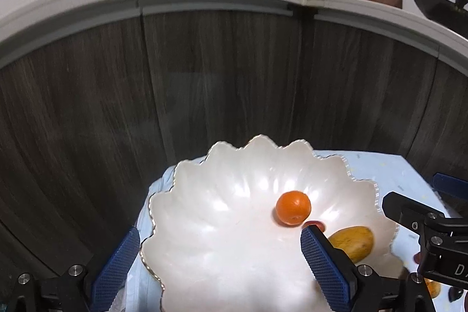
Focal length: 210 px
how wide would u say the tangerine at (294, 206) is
about 4.5 cm

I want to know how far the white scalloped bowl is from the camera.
about 21.4 cm

